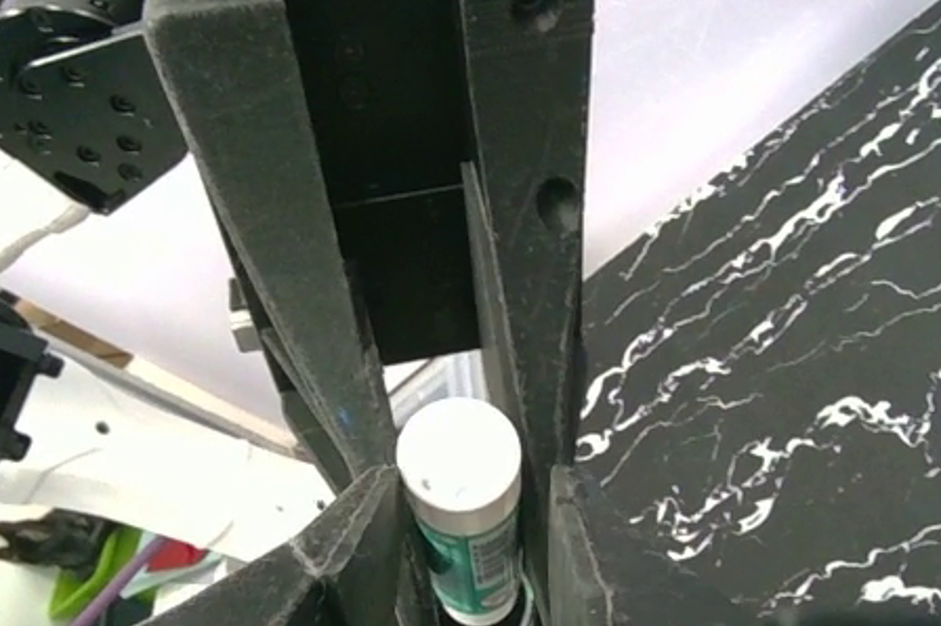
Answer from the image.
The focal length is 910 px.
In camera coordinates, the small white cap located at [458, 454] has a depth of 6in.
